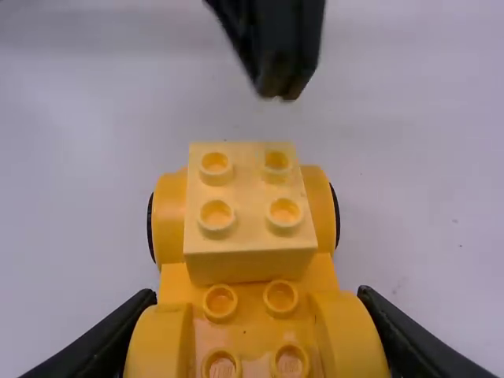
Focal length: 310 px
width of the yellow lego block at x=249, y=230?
I'd put it at 1.3 inches.
